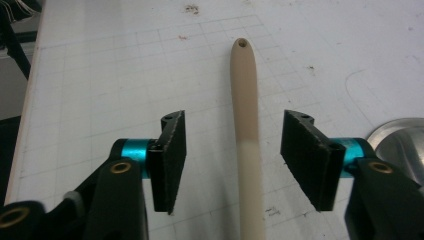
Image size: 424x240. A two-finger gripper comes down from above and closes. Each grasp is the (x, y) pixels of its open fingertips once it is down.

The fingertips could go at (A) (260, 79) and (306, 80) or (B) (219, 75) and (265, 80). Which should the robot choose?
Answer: B

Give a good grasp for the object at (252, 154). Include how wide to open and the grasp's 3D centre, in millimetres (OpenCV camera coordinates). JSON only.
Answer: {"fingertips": [[207, 88], [279, 85]], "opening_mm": 65, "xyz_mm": [29, -29, 195]}

